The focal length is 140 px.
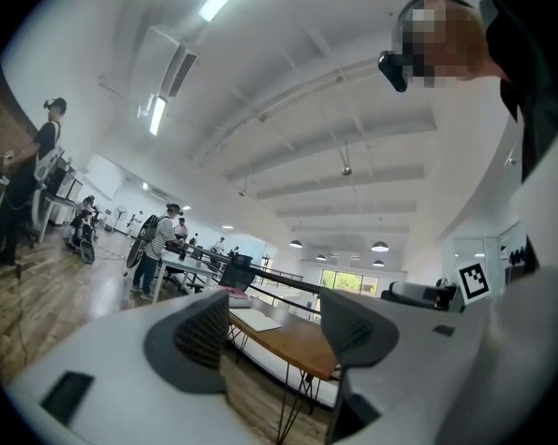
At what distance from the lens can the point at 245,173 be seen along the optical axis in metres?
4.10

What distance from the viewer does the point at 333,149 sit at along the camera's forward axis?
2.58 metres

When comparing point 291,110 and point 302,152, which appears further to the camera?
point 302,152

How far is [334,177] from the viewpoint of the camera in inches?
144.75

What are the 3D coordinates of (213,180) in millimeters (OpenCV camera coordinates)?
(-2163, -1394, 4334)

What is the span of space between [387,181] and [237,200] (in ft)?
15.50

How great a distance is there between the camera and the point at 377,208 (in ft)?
13.44

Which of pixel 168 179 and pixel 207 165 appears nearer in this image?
pixel 168 179

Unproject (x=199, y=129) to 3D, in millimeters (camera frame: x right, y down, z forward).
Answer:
(-1827, -2175, 2656)

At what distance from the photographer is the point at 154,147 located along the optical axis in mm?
2848

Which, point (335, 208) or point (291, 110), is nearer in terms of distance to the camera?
point (291, 110)

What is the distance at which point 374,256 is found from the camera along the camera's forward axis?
5575 mm

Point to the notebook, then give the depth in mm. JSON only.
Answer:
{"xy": [254, 319], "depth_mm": 759}

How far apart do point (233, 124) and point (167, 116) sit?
1718mm

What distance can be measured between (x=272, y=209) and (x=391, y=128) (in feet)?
16.84

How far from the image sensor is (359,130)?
208.9cm

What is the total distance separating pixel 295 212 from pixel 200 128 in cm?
446.8

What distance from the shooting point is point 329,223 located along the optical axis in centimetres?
580.8
